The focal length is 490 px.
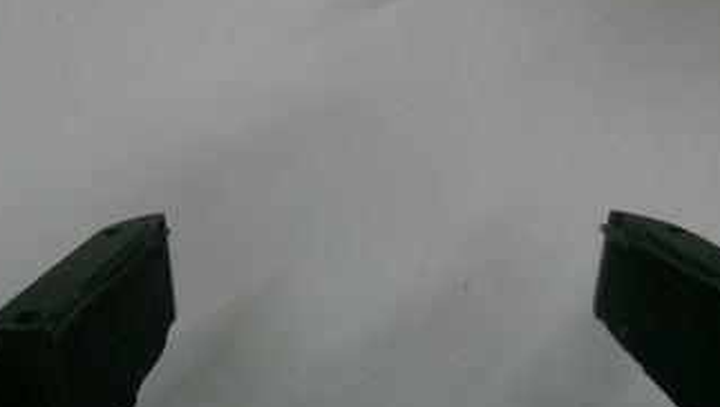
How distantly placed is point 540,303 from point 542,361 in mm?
15

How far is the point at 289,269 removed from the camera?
5.00 inches

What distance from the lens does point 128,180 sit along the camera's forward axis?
5.52 inches

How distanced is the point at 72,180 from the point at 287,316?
78 millimetres

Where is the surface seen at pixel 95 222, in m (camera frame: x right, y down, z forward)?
(-0.074, 0.005, 0.132)

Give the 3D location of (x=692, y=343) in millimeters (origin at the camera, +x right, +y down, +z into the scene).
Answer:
(49, 21, 74)

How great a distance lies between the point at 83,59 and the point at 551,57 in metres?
0.167

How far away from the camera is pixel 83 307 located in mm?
62

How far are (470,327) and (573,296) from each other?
0.094 ft

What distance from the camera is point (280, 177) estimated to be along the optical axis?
143 millimetres

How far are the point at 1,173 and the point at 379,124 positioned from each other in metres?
0.116

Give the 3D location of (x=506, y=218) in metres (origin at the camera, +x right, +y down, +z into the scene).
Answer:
(0.041, 0.004, 0.139)

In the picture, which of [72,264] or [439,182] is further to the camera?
[439,182]

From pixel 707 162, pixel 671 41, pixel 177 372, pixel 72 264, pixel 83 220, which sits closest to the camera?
pixel 72 264

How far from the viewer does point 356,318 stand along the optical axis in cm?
12.1

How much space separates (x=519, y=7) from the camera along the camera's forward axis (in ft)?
0.632

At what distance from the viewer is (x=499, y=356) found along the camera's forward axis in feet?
0.385

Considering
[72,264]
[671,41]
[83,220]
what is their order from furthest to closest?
[671,41], [83,220], [72,264]

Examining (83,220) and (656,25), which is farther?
(656,25)

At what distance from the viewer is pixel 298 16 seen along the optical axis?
18.4cm

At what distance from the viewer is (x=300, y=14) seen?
185mm

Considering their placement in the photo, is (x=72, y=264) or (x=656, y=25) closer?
(x=72, y=264)
